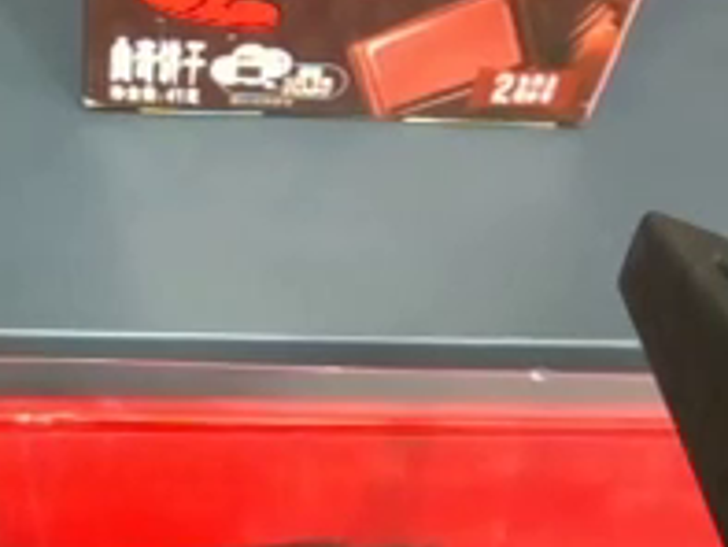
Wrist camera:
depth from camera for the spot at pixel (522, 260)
238 millimetres
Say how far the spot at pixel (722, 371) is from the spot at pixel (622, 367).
115 millimetres
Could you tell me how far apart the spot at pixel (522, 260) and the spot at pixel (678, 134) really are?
52 millimetres
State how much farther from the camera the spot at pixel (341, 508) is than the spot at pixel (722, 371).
115 millimetres
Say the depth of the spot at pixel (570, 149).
259 millimetres
